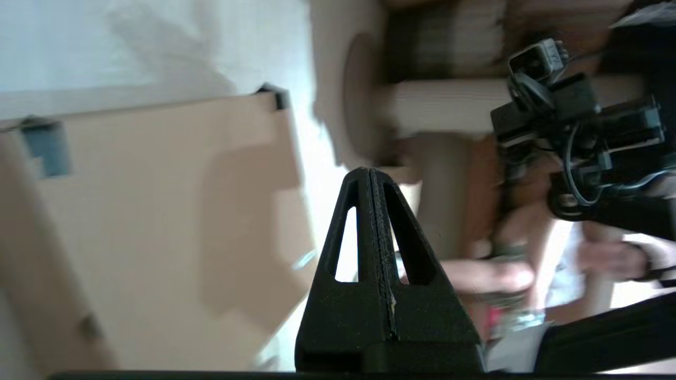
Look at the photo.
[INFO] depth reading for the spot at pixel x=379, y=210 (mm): 101
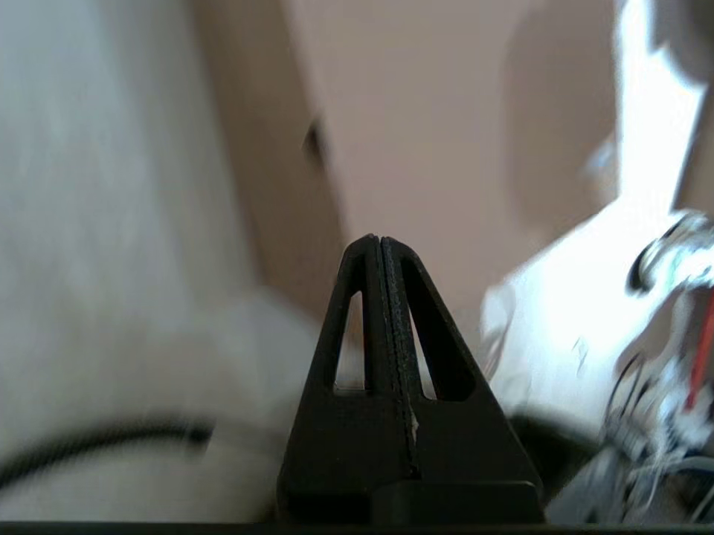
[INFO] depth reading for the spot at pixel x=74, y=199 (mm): 327
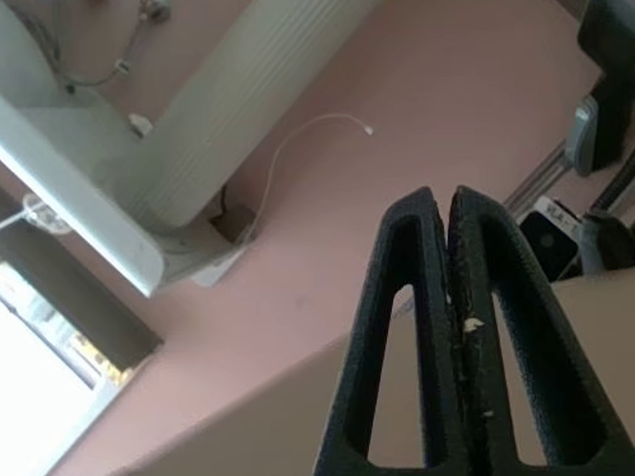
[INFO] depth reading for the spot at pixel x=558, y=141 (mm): 1551
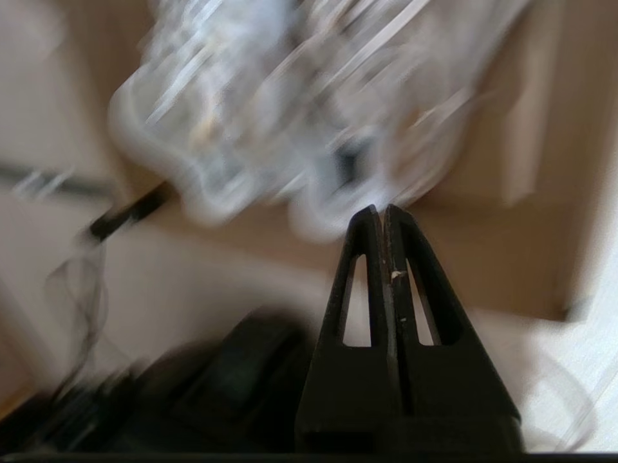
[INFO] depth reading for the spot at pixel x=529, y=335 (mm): 352
